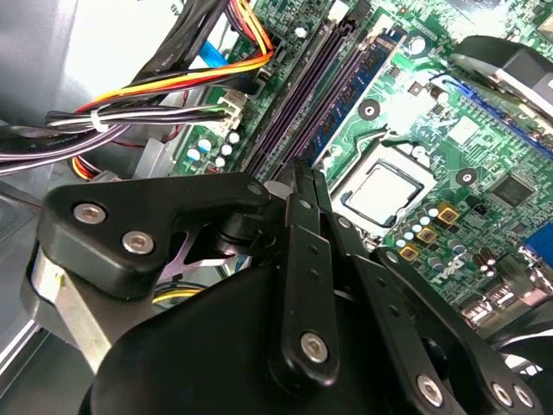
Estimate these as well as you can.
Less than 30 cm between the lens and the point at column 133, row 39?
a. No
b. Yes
b
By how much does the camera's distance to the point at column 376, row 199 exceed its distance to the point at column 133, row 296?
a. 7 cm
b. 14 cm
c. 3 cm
b
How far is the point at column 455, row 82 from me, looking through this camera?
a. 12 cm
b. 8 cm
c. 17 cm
c
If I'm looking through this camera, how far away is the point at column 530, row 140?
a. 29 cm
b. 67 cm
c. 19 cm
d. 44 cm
c
